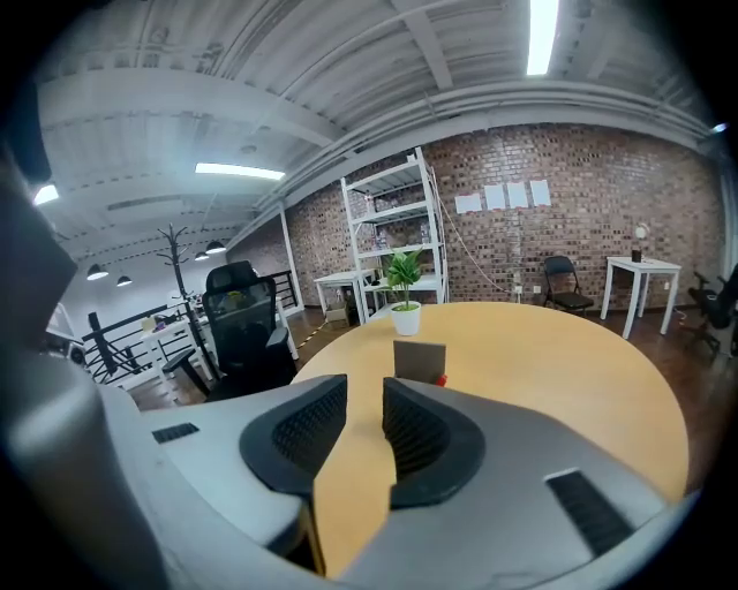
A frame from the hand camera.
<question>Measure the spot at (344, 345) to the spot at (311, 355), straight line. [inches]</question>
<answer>58.5</answer>
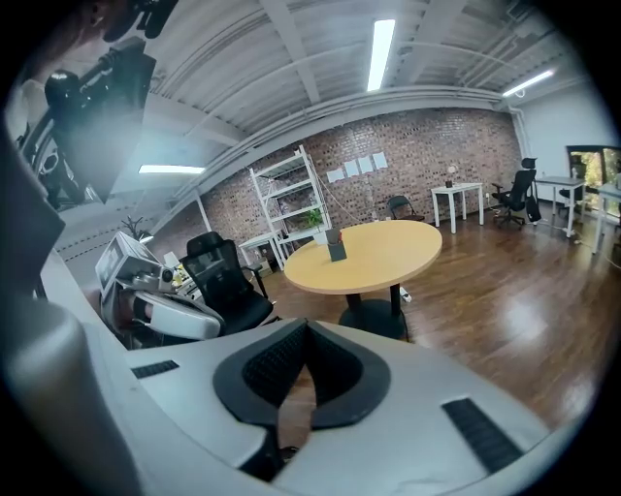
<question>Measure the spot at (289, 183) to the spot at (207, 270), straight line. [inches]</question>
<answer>88.4</answer>
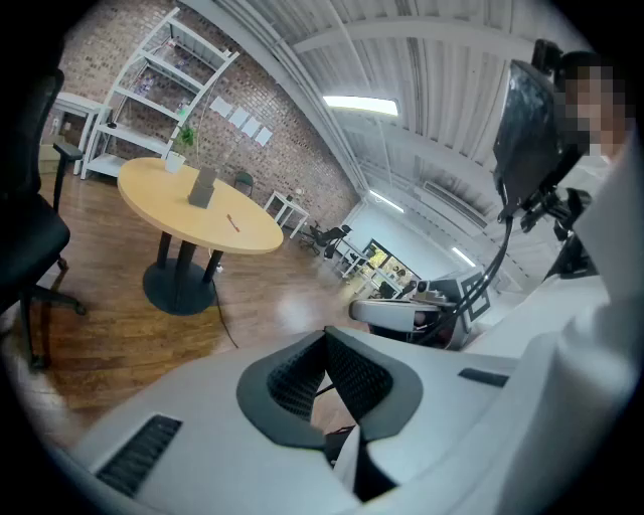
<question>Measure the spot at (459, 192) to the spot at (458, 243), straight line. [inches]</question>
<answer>79.7</answer>
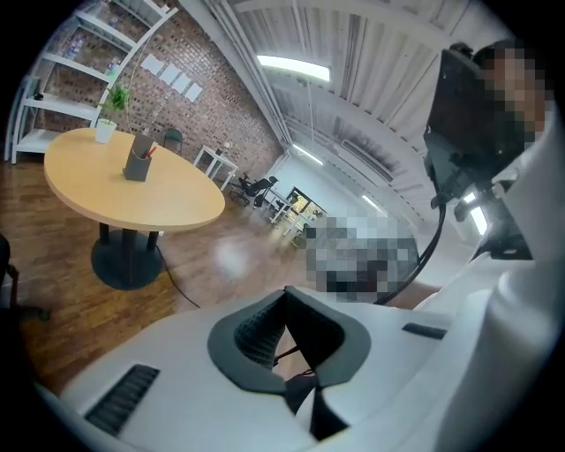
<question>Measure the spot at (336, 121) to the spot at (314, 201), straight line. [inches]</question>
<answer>101.8</answer>
